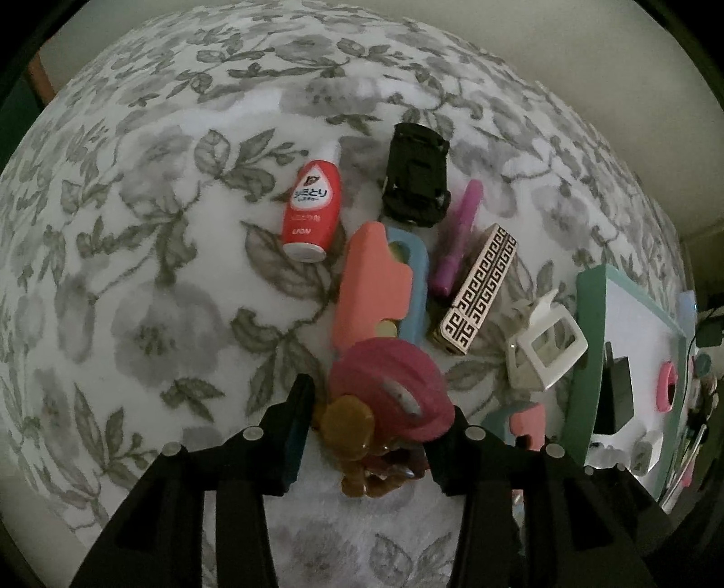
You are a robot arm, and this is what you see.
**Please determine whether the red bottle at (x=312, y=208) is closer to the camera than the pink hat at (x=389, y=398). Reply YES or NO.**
NO

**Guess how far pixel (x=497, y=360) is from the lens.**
14.5 cm

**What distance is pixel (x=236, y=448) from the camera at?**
7.1 cm

